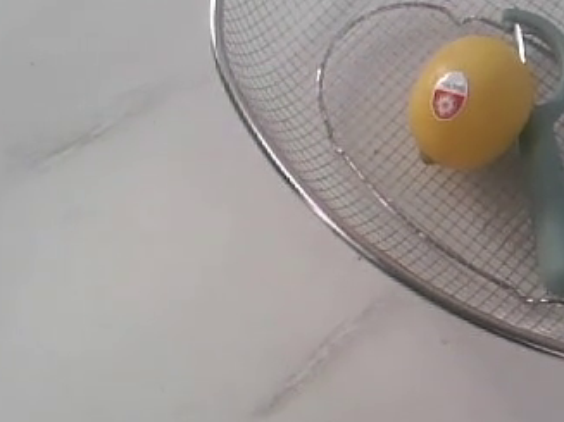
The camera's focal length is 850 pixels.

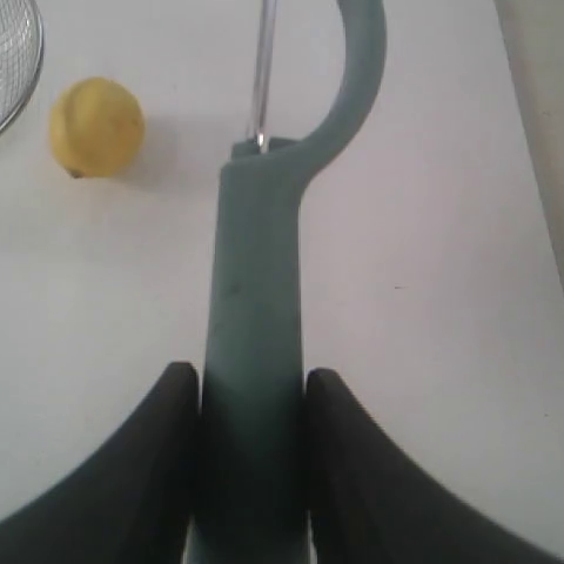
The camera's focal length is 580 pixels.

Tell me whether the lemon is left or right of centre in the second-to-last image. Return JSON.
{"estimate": "right"}
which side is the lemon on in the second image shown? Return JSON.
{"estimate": "left"}
